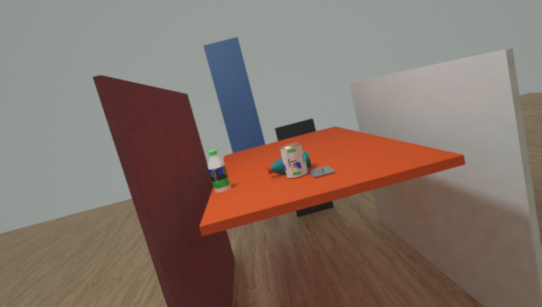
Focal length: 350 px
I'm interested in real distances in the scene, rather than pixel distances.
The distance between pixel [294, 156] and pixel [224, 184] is 28.3 centimetres.
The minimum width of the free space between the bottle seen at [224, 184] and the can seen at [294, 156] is 21.7 centimetres.
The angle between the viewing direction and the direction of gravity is 81°.
